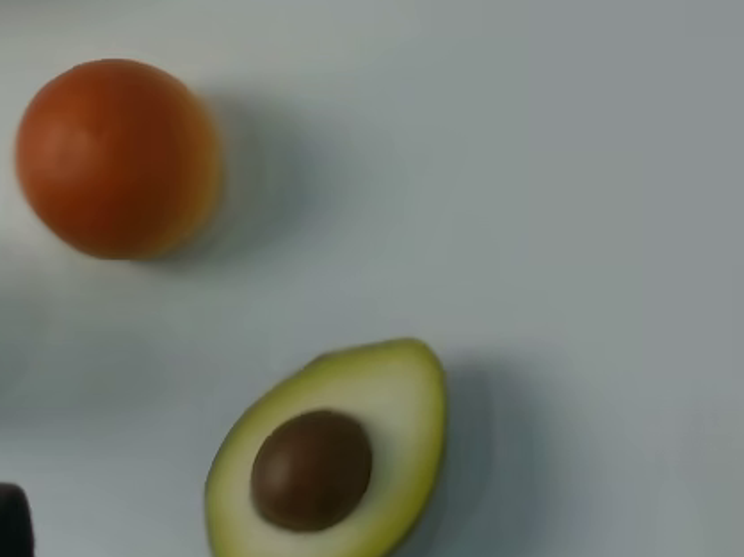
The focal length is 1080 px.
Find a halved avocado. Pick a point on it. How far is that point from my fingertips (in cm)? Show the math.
Where the fingertips would meet: at (440, 508), depth ≈ 12.0 cm
Halved avocado: at (324, 468), depth ≈ 31.9 cm
Ahead = object depth - fingertip depth = 31.9 - 12.0 = 19.9 cm
Right of the fingertips ≈ -3.0 cm
Down from the fingertips ≈ 3.8 cm
Distance = √(ahead² + right² + down²) = √(19.9² + (-3.0)² + 3.8²) = 20.5 cm
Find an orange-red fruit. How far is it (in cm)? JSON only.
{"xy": [116, 157], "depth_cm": 33.4}
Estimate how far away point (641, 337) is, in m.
0.372
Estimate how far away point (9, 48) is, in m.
0.406
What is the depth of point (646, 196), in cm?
38.3
